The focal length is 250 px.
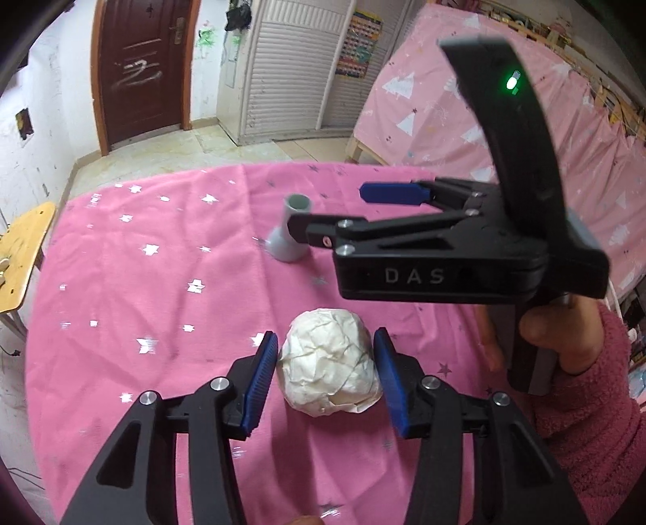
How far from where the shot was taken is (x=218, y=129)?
72.07 inches

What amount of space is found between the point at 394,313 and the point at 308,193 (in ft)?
0.479

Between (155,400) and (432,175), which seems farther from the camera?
(432,175)

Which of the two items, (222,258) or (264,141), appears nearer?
(222,258)

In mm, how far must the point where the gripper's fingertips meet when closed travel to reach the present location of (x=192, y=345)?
81

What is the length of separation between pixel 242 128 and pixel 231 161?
0.320 meters

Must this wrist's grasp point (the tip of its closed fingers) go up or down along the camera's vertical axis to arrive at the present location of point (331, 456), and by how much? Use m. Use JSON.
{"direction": "down", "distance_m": 0.066}

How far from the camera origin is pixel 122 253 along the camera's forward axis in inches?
5.95

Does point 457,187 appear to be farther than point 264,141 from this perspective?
No

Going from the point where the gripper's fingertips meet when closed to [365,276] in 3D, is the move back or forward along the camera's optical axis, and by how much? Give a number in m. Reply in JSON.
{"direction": "back", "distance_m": 0.040}

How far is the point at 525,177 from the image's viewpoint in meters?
0.062

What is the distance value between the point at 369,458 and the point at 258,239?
0.176m

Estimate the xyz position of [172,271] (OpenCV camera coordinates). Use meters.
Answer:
(-0.111, -0.003, 0.156)

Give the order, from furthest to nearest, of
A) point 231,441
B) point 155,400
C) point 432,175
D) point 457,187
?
point 432,175 > point 457,187 > point 231,441 > point 155,400

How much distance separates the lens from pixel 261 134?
1.738m

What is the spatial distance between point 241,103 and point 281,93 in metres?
0.322

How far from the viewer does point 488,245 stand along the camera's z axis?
74 millimetres

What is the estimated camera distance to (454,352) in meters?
0.174

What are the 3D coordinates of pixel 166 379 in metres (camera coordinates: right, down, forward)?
(-0.093, 0.061, 0.115)

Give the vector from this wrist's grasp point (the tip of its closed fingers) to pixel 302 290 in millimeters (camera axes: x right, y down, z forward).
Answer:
(-15, -24, 45)

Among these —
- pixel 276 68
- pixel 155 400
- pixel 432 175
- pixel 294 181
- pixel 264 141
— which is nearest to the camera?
pixel 155 400

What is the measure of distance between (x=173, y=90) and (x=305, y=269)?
2387 mm

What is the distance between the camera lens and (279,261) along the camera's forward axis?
186 mm

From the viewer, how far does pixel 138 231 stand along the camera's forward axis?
0.167m

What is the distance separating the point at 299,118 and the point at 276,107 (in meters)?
0.264

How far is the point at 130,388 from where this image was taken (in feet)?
0.337

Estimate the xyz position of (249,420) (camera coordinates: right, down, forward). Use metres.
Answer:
(-0.024, 0.046, 0.067)
